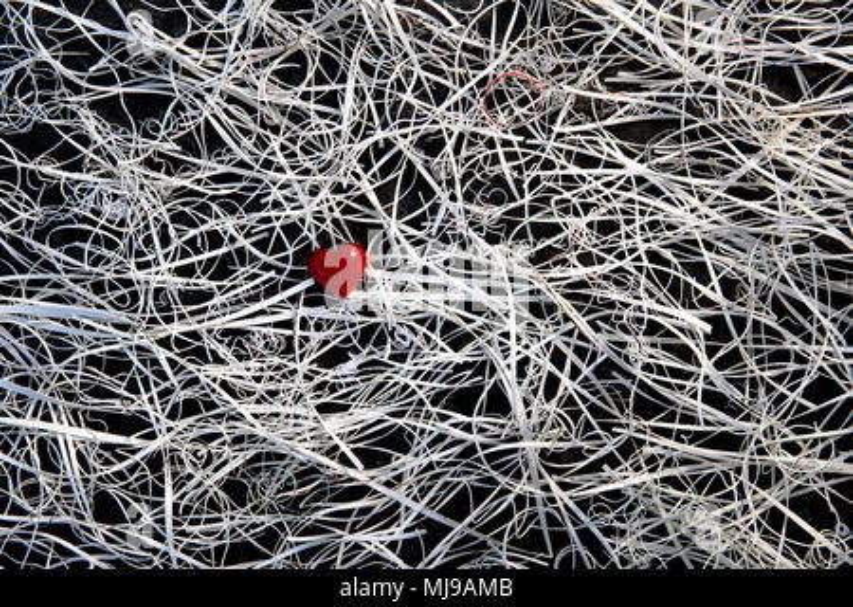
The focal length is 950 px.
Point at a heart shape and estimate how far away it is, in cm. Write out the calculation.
Location: (338, 268)
Opposite edges: (311, 275), (366, 260)
Size in pixels = √((366 − 311)² + (275 − 260)²) = 57 px
Physical size ≈ 2.1 cm
Depth = focal length × physical size / size in pixels = 950 × 2.1 / 57 = 35.0 cm
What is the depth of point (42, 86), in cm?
35.6
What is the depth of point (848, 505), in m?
0.362
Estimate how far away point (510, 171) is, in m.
0.357
